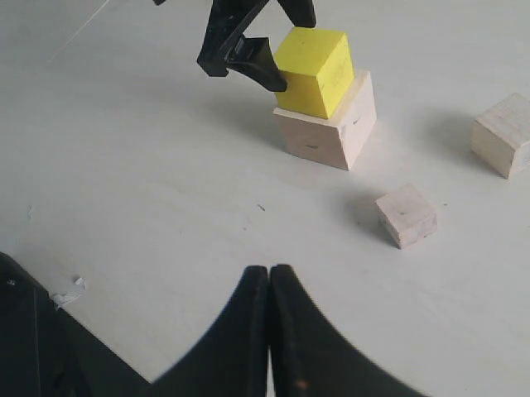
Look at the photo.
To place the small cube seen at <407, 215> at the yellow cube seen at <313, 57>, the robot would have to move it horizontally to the left in the image.
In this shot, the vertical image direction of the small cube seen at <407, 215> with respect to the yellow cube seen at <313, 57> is down.
